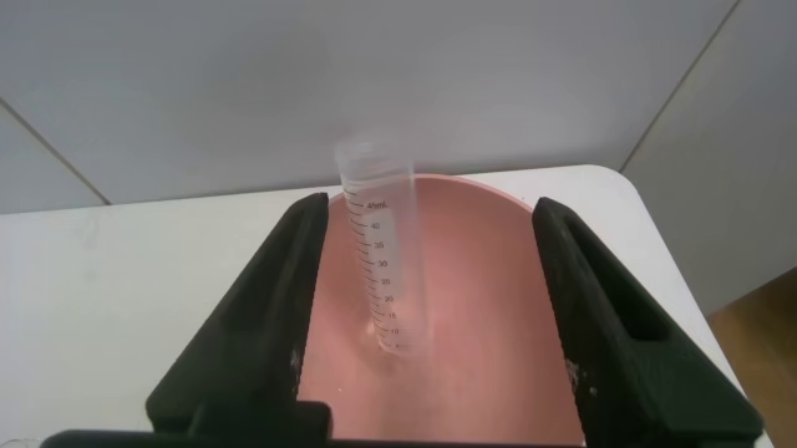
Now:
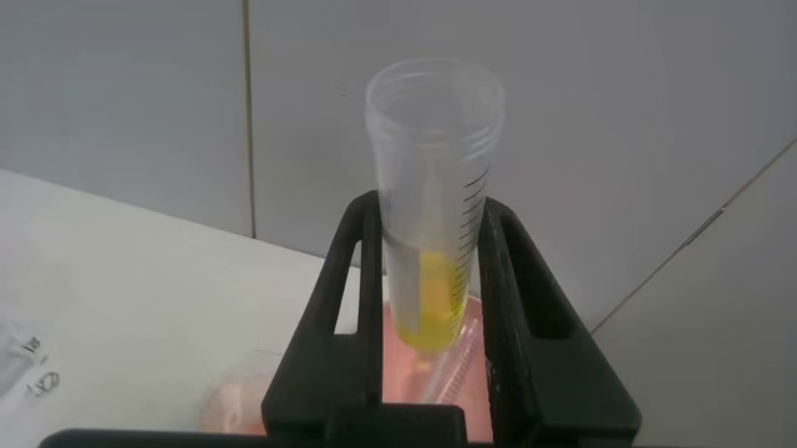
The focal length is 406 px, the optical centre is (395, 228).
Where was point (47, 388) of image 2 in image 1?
out of view
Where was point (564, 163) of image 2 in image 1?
out of view
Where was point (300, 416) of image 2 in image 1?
on the gripper
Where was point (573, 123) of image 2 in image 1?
out of view
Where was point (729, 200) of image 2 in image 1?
out of view
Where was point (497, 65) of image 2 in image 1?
out of view
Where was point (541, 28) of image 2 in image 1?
out of view
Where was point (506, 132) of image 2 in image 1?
out of view
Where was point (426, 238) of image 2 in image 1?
moved
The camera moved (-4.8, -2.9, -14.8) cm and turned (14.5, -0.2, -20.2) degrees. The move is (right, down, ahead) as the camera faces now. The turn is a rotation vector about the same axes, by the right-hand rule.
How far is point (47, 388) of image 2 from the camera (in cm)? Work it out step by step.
In image 1: out of view, so can't triangulate
Depth ≈ 29.7 cm
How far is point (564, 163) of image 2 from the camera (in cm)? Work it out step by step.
In image 1: out of view, so can't triangulate
Depth ≈ 32.3 cm
